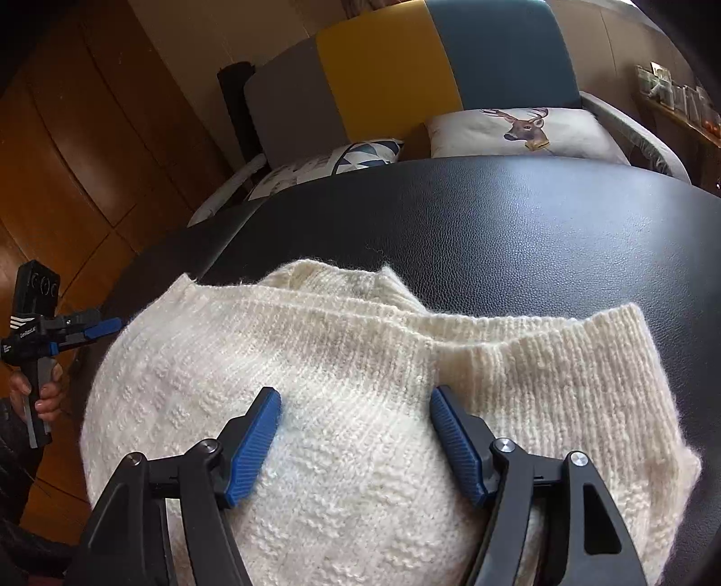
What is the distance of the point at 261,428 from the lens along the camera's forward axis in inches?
3.52

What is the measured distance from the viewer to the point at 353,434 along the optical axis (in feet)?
0.328

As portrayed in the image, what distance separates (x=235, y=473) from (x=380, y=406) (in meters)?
0.063

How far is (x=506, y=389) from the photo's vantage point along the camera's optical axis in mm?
94

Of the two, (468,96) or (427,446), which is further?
(468,96)

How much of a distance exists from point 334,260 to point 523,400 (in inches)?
7.20

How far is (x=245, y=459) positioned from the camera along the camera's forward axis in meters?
0.072

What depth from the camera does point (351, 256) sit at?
0.742 feet

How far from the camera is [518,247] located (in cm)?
16.5

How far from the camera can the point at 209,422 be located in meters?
0.118

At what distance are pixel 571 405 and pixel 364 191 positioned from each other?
29.1 cm

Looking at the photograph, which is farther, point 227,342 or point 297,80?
point 297,80

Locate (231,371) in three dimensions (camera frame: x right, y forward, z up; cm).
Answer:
(-6.5, 13.7, -3.1)

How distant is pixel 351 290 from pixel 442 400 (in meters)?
0.089

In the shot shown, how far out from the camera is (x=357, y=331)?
0.133 metres

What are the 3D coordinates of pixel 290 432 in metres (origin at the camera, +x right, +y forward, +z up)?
(-0.026, 0.104, -0.048)

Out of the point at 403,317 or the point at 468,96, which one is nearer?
the point at 403,317

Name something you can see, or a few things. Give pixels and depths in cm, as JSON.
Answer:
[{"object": "white deer-print cushion", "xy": [518, 131], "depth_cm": 42.4}]
